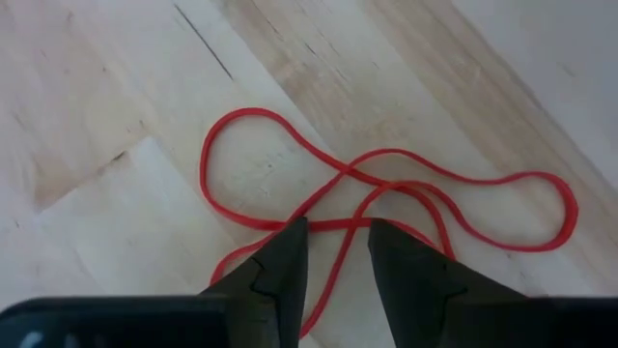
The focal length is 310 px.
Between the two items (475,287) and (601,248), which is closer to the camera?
(475,287)

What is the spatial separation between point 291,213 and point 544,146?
9.8 cm

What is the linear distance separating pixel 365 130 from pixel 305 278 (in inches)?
2.20

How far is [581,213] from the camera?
0.381 ft

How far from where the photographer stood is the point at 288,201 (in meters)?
0.12

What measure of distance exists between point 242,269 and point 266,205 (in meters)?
0.05

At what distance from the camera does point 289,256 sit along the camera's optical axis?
0.07m

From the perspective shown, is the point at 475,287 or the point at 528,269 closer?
the point at 475,287

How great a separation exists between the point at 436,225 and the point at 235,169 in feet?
0.25

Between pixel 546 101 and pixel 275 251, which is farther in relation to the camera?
pixel 546 101

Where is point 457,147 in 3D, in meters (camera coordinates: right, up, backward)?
(0.054, 0.011, -0.115)

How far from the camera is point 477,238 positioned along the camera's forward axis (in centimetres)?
11.5

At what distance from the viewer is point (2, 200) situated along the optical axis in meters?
0.11

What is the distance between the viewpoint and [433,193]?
11.5 cm

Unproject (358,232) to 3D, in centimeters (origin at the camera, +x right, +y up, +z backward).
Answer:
(1.7, -2.0, -11.4)

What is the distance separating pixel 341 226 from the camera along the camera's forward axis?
0.11m

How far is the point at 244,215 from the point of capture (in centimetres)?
11.4
